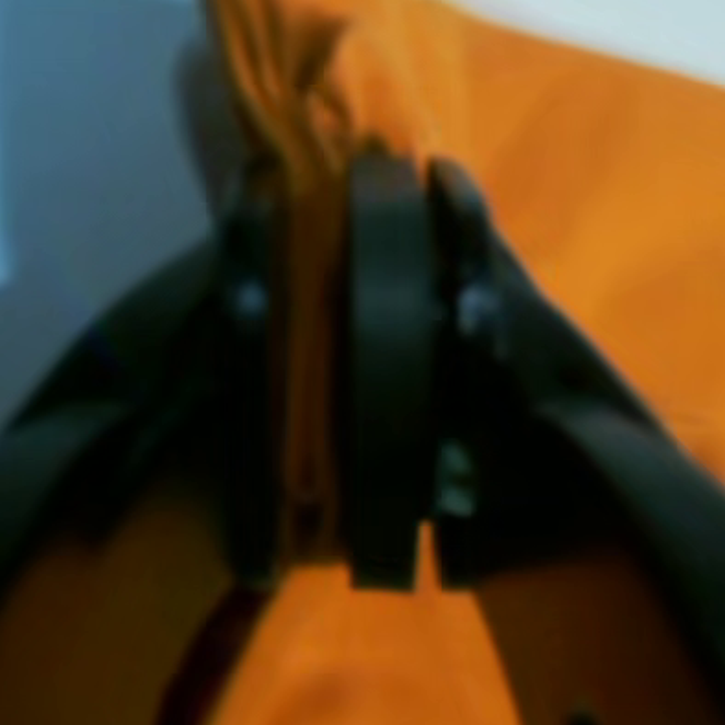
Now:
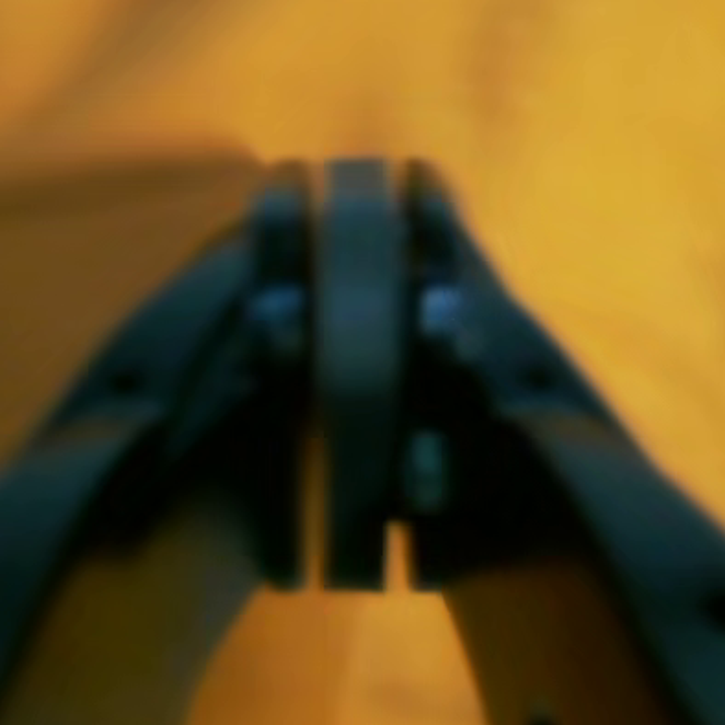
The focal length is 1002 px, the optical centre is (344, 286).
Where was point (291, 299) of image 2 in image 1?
on the gripper
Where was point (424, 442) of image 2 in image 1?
on the gripper
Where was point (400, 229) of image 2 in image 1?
on the gripper
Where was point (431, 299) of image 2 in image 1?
on the gripper
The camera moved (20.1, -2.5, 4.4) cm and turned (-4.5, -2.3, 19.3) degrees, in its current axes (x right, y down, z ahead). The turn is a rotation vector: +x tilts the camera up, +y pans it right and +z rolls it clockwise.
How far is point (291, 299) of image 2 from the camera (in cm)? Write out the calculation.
In image 1: it moves with the camera, so can't triangulate
Depth by eye ~ 9.9 cm
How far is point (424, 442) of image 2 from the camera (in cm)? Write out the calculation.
In image 1: it moves with the camera, so can't triangulate
Depth by eye ~ 9.9 cm
